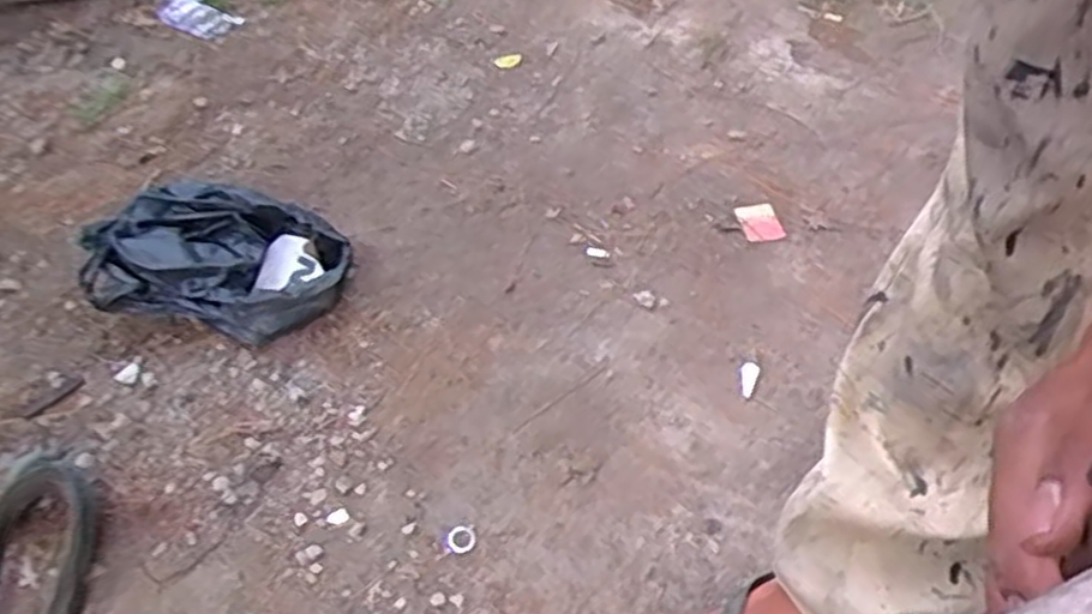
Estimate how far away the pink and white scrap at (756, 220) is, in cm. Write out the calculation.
Opposite edges: (734, 209), (786, 236)
True span ≈ 6.8 cm
Apparent span = sqrt((786 - 734)^2 + (236 - 209)^2) = 59 px
Focal length ≈ 930 px
Depth = focal length * true span / apparent span = 930 * 6.8 / 59 = 107.2 cm
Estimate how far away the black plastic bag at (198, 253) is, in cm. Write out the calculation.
Opposite edges: (81, 232), (341, 292)
True span ≈ 29.1 cm
Apparent span = sqrt((341 - 81)^2 + (292 - 232)^2) = 267 px
Depth = focal length * true span / apparent span = 930 * 29.1 / 267 = 101.4 cm
